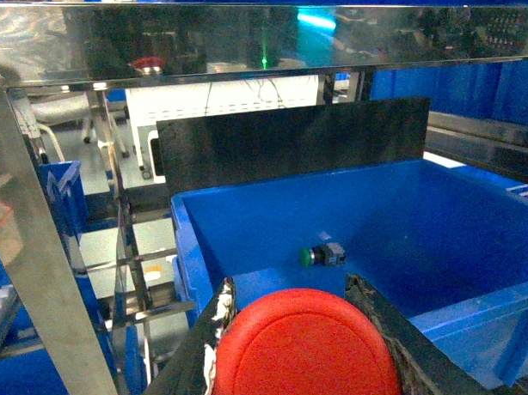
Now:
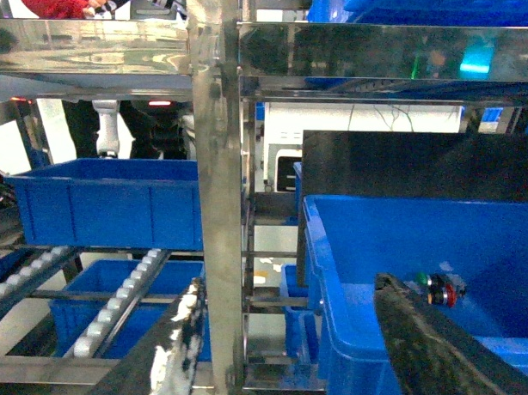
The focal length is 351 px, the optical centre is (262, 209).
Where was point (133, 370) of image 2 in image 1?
on the gripper
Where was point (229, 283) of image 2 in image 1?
[81, 346]
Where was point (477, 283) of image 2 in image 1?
[354, 247]
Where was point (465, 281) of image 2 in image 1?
[343, 247]
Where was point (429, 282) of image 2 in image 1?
[312, 256]
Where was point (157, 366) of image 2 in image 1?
on the gripper
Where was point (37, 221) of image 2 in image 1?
out of view
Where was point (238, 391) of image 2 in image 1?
out of view
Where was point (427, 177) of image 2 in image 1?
[294, 154]
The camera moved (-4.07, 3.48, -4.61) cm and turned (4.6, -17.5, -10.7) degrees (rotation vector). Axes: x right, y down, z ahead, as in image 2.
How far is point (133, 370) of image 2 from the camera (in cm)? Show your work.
Same point in image 1: it moves with the camera, so can't triangulate
Estimated depth ~ 6.6 cm
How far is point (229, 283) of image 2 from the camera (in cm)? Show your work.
Same point in image 1: (81, 346)
Lens distortion: small
With the camera's turn undone = (81, 346) rotated by (-4.6, 17.5, 10.7) degrees = (176, 338)
Disparity in y = 338 - 283 = 55 px
Pixels from centre = 338 - 209 = 129 px
Depth = (focal length * move down - pixels from centre * move ahead) / disparity = (351 * 3.48 - 129 * (-4.61)) / 55 = (1221.48 - (-594.69)) / 55 = 1816.17 / 55 = 33.0 cm
